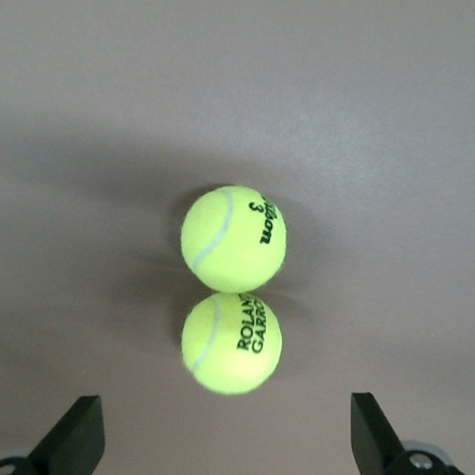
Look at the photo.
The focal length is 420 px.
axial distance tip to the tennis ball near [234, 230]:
8.8 cm
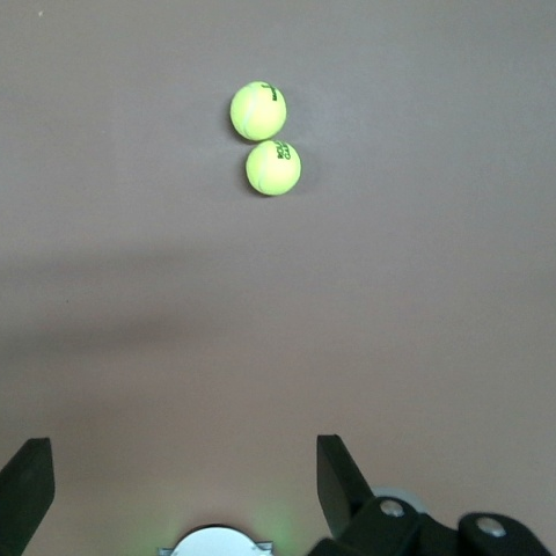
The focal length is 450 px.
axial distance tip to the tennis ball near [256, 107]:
38.3 cm
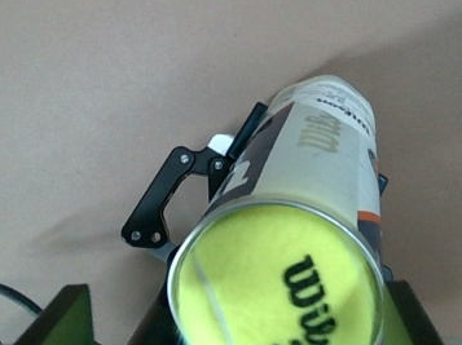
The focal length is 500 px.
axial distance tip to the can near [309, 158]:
3.5 cm
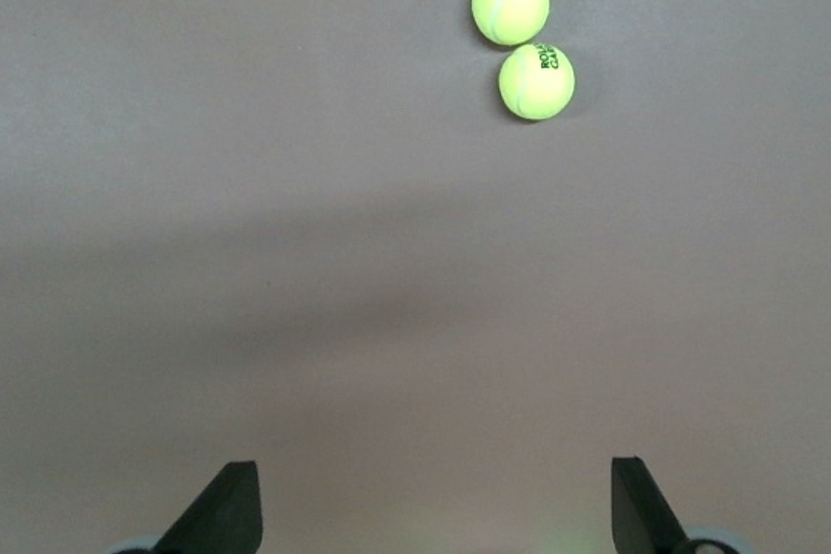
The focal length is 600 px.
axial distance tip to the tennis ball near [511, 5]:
36.2 cm
